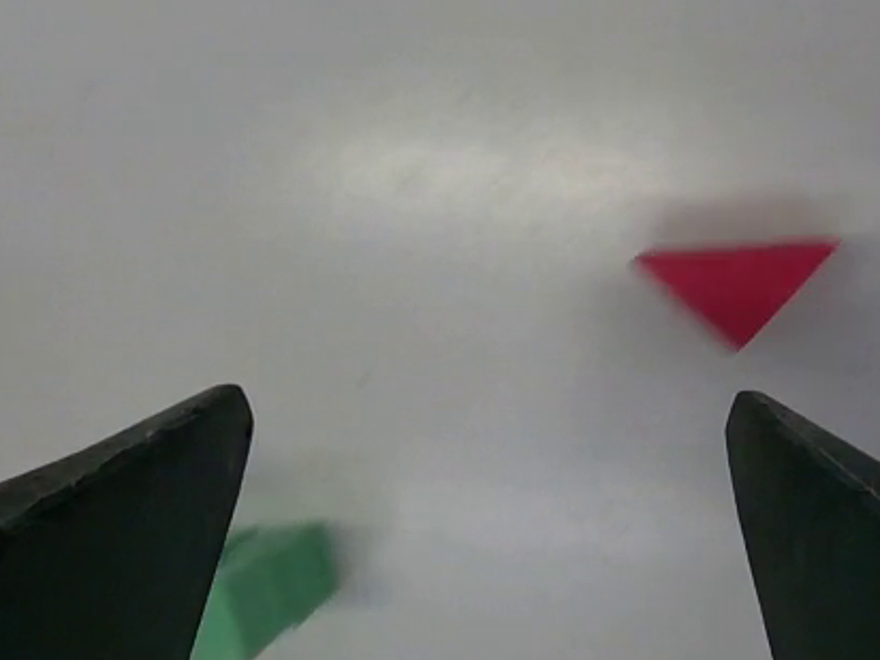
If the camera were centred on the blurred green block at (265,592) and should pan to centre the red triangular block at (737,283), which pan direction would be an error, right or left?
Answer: left
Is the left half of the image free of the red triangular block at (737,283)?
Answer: yes
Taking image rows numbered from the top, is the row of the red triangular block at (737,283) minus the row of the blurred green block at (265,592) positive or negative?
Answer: negative
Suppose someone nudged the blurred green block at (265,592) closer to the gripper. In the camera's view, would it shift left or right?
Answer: right
